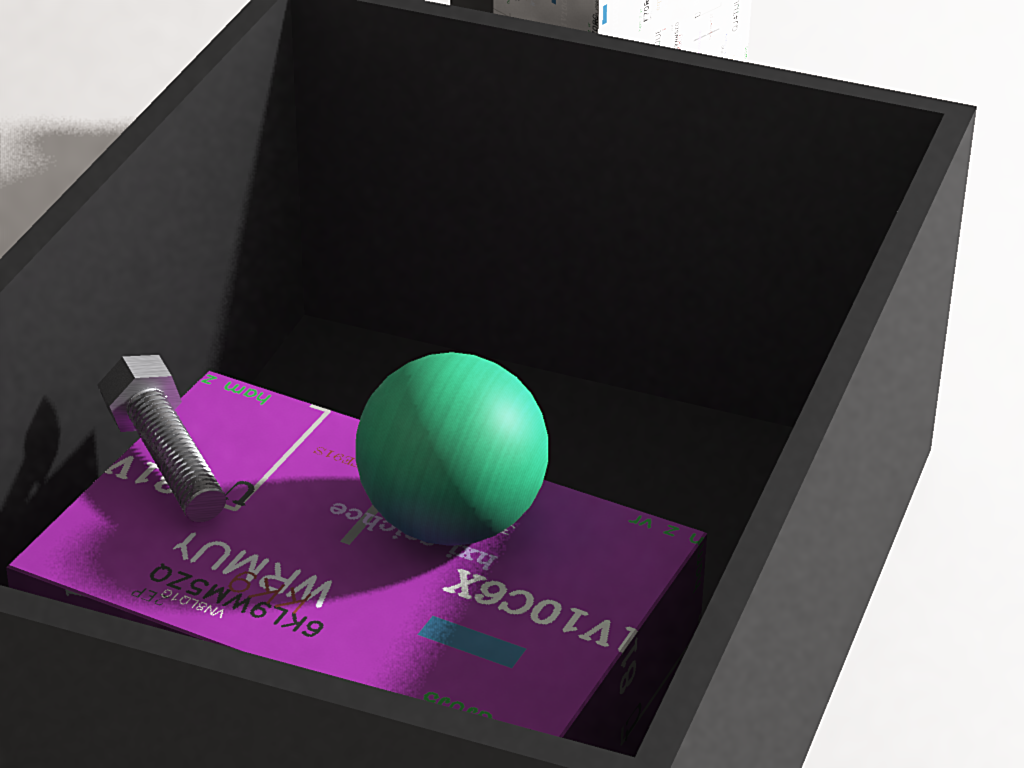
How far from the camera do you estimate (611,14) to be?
1.113 m

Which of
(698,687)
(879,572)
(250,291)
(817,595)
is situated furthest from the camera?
(250,291)

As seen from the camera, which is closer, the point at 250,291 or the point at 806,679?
the point at 806,679

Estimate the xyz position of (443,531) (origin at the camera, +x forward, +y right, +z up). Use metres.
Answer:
(0.890, -0.023, -0.050)

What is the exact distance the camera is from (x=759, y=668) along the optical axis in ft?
2.738

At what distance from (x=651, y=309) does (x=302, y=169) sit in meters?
0.166

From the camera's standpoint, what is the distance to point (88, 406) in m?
1.003

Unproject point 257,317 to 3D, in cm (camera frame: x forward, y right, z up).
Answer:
(114.4, -11.1, 2.9)

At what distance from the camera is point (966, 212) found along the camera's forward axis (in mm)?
1278

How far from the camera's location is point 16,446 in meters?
0.953

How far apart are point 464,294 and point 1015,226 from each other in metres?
0.289

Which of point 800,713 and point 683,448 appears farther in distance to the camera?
point 683,448

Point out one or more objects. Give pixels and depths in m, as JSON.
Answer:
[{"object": "ball", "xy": [451, 449], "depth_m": 0.875}]

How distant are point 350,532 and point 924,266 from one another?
241mm

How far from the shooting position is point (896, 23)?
1.431 metres

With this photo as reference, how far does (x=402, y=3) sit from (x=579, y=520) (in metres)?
0.268

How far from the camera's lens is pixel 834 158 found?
1.050 m

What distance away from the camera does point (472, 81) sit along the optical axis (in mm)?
1091
